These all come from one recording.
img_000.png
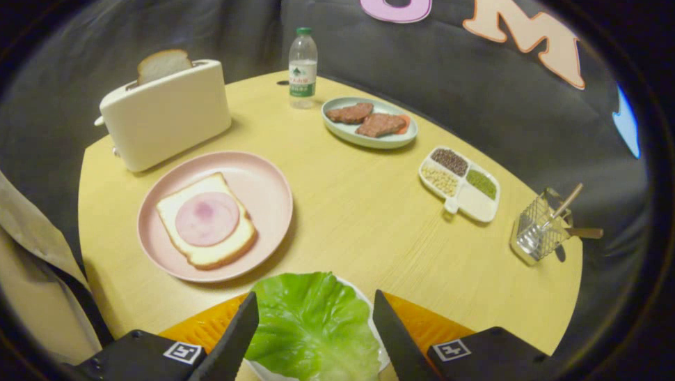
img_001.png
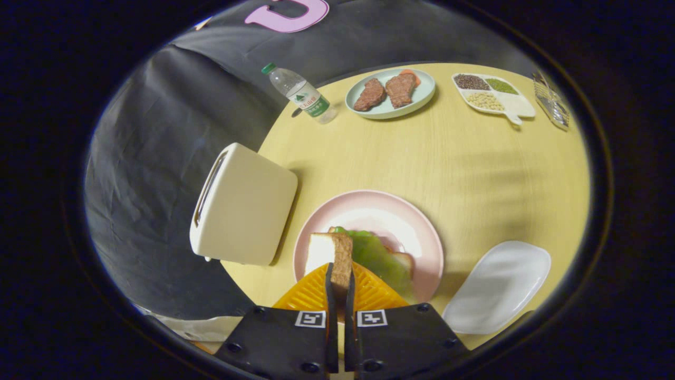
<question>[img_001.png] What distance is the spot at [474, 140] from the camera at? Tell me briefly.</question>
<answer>18.2 cm.</answer>
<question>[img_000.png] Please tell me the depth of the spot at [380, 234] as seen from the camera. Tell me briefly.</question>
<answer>Depth: 27.5 cm.</answer>
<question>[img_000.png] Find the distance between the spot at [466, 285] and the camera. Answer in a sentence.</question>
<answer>The spot at [466, 285] sits about 23.2 cm away.</answer>
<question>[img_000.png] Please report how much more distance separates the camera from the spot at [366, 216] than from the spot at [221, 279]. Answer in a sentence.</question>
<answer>It's 11.3 cm farther away.</answer>
